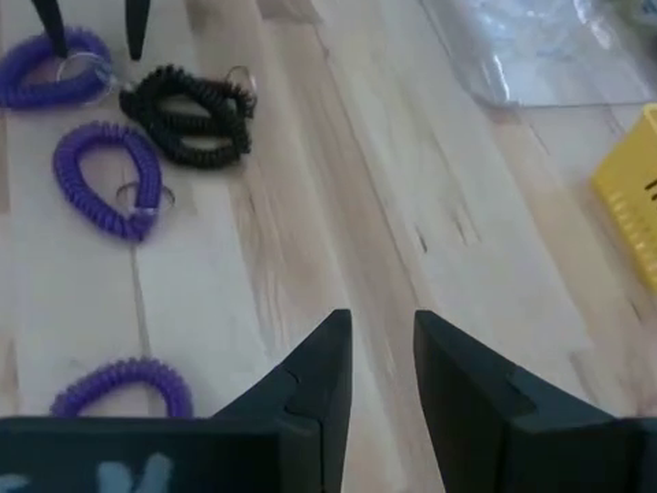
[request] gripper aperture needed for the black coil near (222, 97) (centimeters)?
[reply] 4.1
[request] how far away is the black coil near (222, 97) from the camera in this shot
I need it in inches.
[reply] 8.4
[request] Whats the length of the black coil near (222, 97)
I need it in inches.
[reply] 2.4
